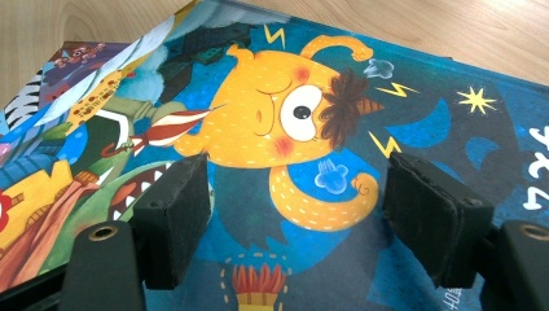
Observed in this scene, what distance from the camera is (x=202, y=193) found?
87 millimetres

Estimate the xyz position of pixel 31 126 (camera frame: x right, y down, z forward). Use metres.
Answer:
(-0.123, -0.015, 0.142)

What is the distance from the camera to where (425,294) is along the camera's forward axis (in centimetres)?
8.8

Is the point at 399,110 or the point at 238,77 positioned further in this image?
the point at 238,77

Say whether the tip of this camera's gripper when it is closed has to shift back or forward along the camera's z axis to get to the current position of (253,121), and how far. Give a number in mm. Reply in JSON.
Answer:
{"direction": "forward", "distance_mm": 21}

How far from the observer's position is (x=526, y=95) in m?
0.132

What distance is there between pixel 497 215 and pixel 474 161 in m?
0.023

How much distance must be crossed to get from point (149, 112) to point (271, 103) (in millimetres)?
62

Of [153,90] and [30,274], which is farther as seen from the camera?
[153,90]

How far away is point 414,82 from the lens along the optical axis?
14.1 cm

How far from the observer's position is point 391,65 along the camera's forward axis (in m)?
0.150

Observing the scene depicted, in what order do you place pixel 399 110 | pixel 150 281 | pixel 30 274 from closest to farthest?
pixel 150 281, pixel 30 274, pixel 399 110

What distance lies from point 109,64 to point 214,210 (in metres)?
0.122

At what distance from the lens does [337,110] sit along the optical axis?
0.134 metres

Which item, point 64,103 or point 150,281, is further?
point 64,103

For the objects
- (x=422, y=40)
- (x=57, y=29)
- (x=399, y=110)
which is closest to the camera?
(x=399, y=110)

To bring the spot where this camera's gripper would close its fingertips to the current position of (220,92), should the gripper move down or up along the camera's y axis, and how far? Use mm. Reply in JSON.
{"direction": "up", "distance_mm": 39}

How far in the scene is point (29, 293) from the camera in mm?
54

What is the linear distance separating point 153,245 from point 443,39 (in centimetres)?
23.4

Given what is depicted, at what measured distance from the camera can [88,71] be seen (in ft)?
0.581

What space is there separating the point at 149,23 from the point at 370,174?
231mm

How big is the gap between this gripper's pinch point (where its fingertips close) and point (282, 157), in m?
0.011

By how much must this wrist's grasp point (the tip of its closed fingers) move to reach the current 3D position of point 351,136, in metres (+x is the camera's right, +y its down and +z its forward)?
(0.026, -0.015, 0.012)

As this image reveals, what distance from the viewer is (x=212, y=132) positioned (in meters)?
0.131

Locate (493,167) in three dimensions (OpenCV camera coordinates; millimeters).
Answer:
(88, 5, 112)

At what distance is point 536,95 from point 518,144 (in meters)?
0.035

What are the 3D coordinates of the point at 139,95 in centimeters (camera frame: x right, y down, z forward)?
(-7.2, -3.2, 15.0)
